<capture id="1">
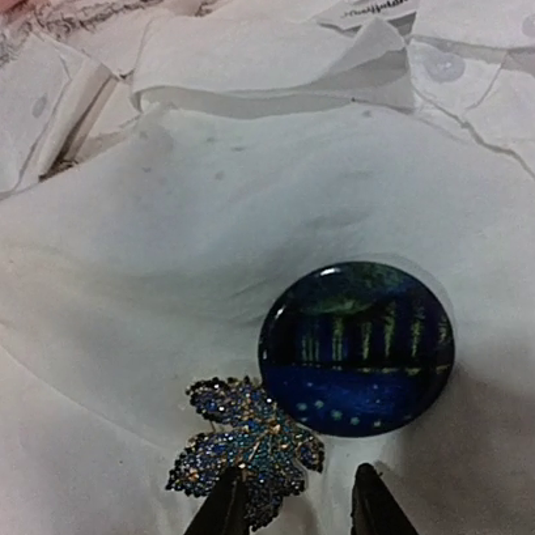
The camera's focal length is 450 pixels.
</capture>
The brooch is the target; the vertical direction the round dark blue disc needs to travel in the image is down.
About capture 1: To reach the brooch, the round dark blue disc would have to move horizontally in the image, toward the left.
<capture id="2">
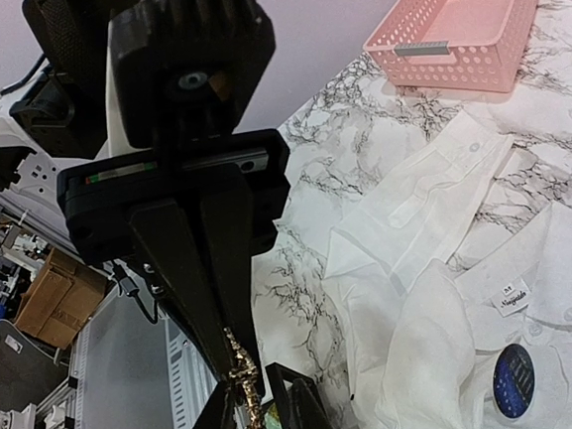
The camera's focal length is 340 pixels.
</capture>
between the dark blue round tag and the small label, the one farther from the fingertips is the small label.
